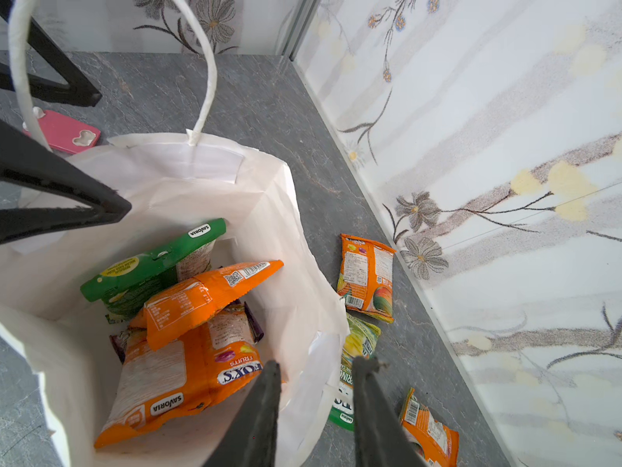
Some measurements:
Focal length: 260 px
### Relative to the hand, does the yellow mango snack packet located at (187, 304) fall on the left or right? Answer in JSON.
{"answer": "left"}

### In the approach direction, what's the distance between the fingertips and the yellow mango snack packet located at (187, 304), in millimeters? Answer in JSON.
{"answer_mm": 123}

